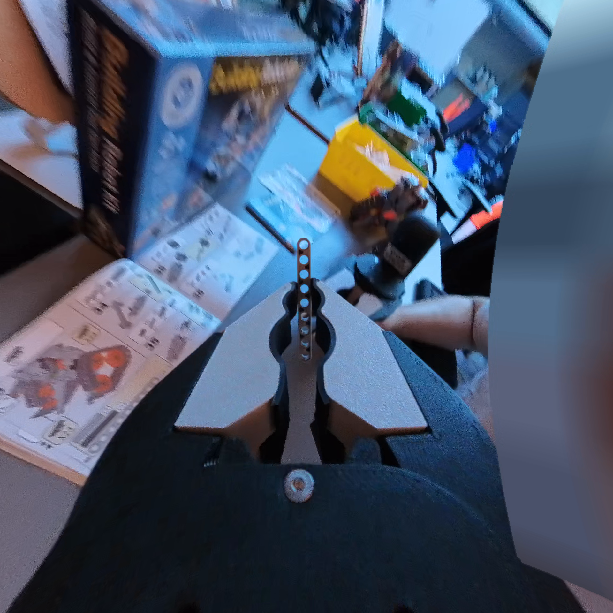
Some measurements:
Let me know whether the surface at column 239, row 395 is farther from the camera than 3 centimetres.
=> yes
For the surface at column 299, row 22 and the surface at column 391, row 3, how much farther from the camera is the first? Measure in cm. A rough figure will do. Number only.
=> 149
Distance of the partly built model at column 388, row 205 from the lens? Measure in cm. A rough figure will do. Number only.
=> 54
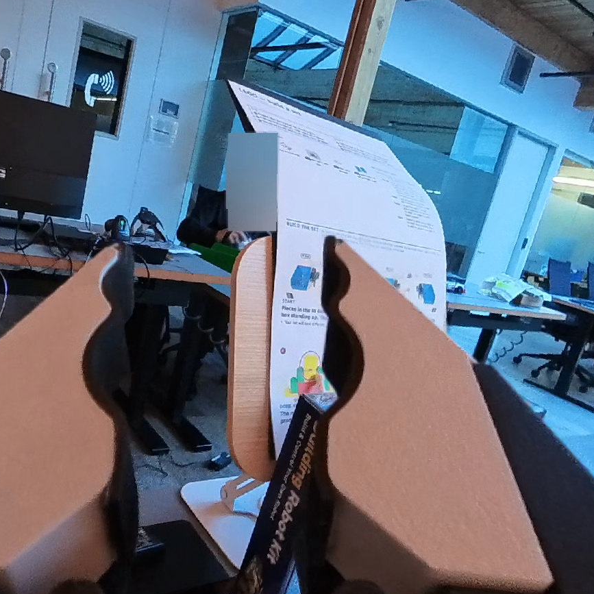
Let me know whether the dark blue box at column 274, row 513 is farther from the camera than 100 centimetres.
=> no
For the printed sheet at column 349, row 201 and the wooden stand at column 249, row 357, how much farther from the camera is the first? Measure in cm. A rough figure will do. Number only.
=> 11
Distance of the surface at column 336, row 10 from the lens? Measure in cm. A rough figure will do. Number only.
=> 471
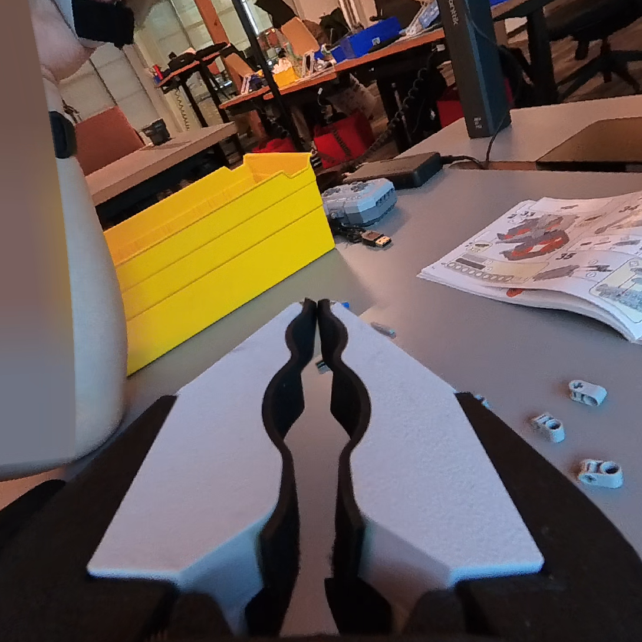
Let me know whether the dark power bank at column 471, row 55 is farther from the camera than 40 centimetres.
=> yes
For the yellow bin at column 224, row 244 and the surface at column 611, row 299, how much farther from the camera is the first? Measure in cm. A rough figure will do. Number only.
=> 21
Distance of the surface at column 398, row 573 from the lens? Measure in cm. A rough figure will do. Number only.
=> 7
